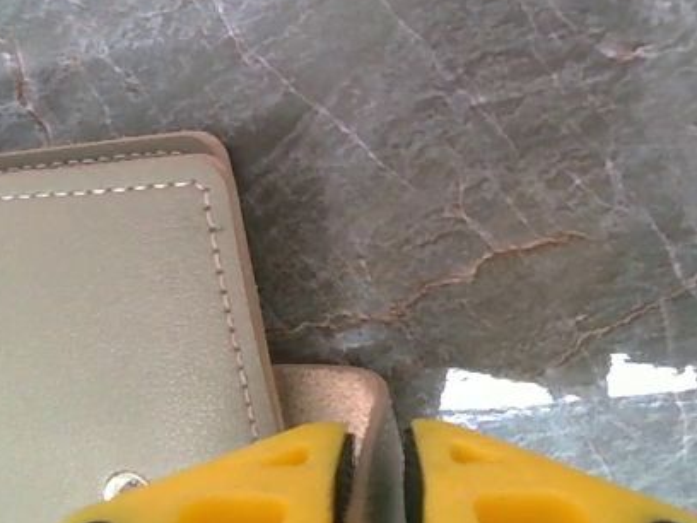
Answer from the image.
Depth check: which is nearer the camera, the point at x=499, y=272 or the point at x=497, y=474?
point at x=497, y=474
Depth check: which is nearer the camera, the point at x=489, y=12 or the point at x=7, y=86?
point at x=489, y=12
What's the 3D distance the point at x=7, y=86 to the point at x=499, y=272? (Unit: meters) Digits only.
0.085
Depth estimate for the point at x=680, y=173, please. (Unit: meters) Digits only.
0.088
Tell me the distance between the point at x=501, y=21 and the point at x=497, y=474. (Unit: meters) Digits only.
0.057
Tell me how far into the scene the point at x=429, y=322 sits, measured from the camera. (Unit: meters) Digits only.
0.106
I'd like the distance from the camera to the point at x=501, y=21. (Unit: meters) Digits only.
0.087
